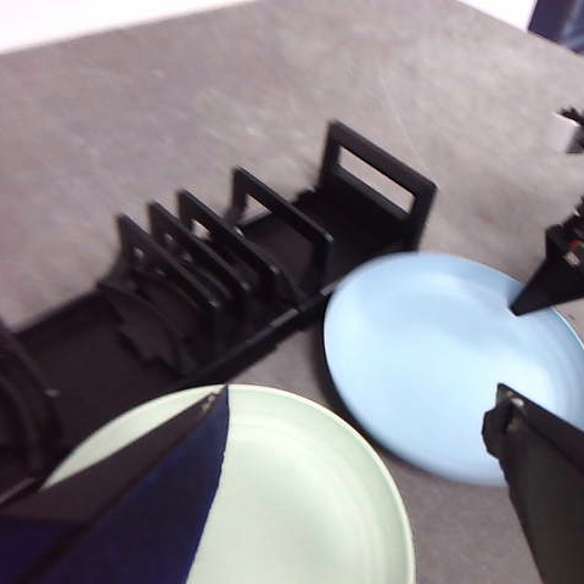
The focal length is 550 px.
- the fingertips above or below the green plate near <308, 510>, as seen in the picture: above
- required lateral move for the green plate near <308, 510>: left
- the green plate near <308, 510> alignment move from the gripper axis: 3.2 cm left, 16.6 cm down
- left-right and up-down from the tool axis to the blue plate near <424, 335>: 4.9 cm right, 11.3 cm down
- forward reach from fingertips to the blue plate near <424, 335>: 28.4 cm
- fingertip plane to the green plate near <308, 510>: 15.0 cm
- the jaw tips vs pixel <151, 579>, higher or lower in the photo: higher
